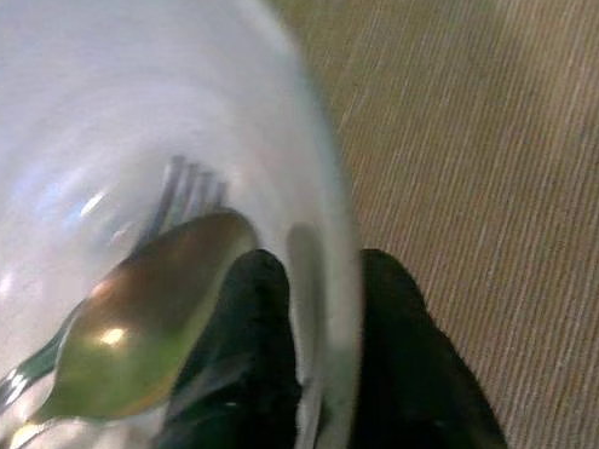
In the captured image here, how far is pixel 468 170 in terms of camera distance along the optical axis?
114 millimetres

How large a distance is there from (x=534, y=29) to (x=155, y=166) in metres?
0.102

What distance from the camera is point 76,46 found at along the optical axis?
12.5cm

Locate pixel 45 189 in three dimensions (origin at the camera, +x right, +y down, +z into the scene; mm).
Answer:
(-78, -11, 145)

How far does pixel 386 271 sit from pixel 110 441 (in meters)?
0.094

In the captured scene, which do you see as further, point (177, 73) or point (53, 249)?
point (53, 249)

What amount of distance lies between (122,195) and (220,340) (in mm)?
90

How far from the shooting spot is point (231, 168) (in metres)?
0.125

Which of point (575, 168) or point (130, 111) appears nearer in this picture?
point (575, 168)

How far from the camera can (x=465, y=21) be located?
0.410 ft

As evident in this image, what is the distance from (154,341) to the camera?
0.369ft

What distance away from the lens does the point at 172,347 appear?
0.369 feet

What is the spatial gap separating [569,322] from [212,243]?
0.262 feet

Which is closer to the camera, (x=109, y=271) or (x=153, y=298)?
(x=153, y=298)

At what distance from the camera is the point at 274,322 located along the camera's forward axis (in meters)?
0.070

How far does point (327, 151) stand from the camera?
78 mm

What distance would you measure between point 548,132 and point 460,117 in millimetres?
19

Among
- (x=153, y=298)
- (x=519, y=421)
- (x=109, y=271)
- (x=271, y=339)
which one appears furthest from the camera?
(x=109, y=271)

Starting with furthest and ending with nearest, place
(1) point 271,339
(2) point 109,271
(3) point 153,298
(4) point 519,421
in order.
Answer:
(2) point 109,271
(3) point 153,298
(4) point 519,421
(1) point 271,339

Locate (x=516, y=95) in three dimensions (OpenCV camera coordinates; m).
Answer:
(0.049, -0.029, 0.114)

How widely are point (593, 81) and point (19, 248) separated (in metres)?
0.161

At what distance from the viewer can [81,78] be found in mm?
131

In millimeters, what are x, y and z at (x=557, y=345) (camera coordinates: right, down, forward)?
(50, 23, 96)
